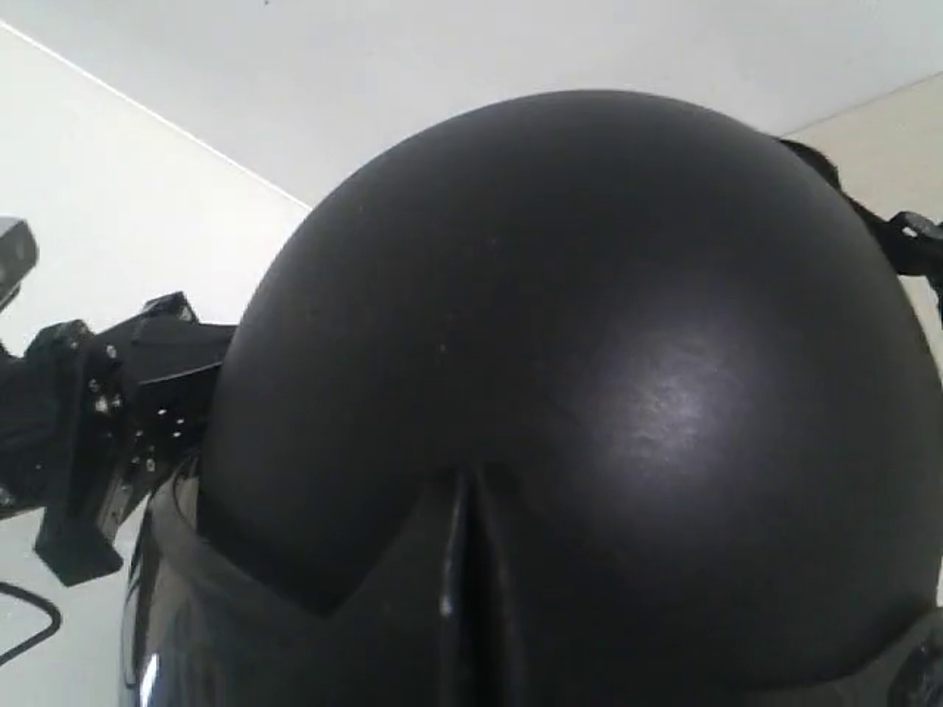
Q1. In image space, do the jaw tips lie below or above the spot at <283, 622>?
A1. above

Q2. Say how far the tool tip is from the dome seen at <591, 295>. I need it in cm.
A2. 4.2cm

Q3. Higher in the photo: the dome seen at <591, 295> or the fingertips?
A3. the dome seen at <591, 295>

